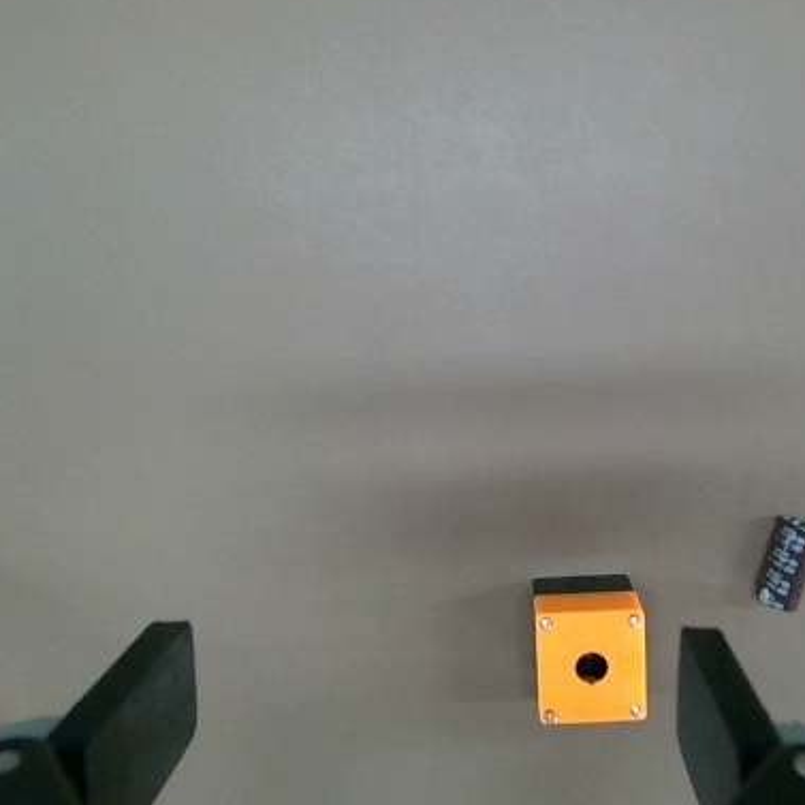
**The button right of the gripper? Write 1 for yes and 0 for no.**
1

**Give the depth of the button relative to the camera. Reply in plain English.**
Approximately 0.564m.

**The button: how far above or below the gripper axis, as the wrist camera sees it? Reply in plain English.**
Target offset 0.197m down.

